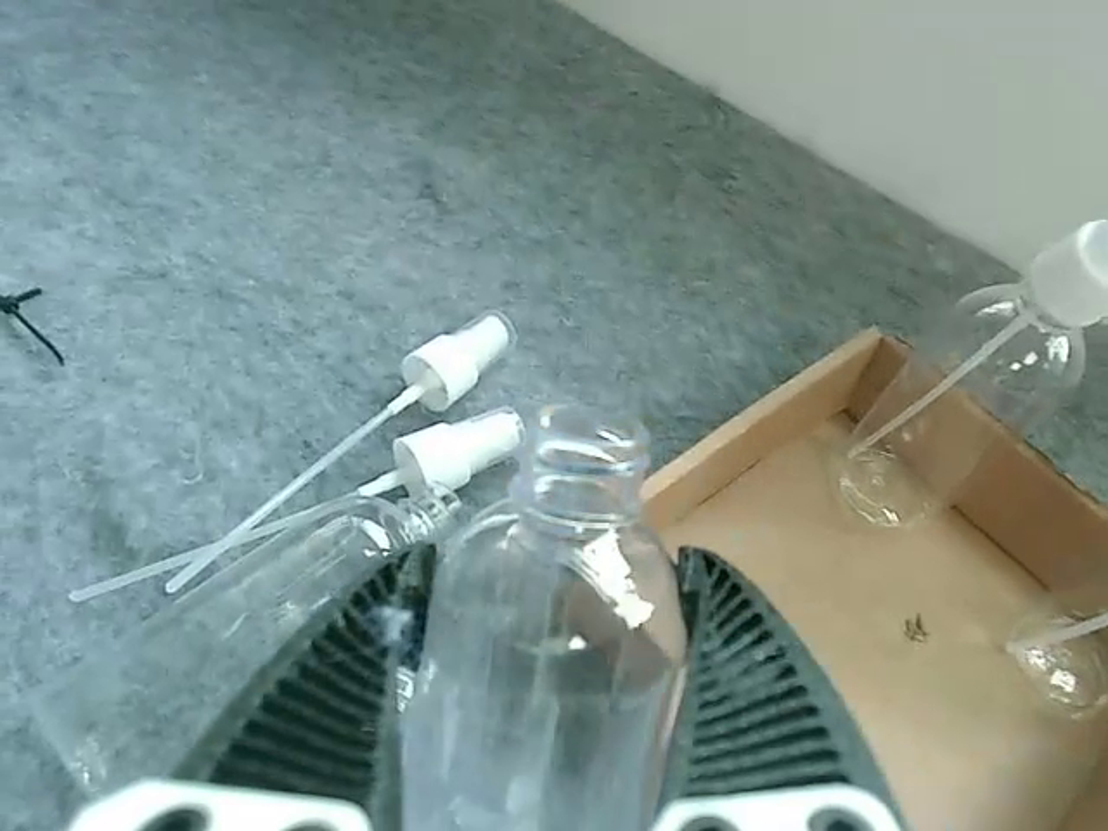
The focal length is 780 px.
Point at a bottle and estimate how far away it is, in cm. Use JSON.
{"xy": [1006, 350], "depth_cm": 22.0}
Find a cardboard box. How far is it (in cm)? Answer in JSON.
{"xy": [975, 753], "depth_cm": 23.8}
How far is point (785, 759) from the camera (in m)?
0.082
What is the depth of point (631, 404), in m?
0.296
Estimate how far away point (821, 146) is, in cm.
42.7
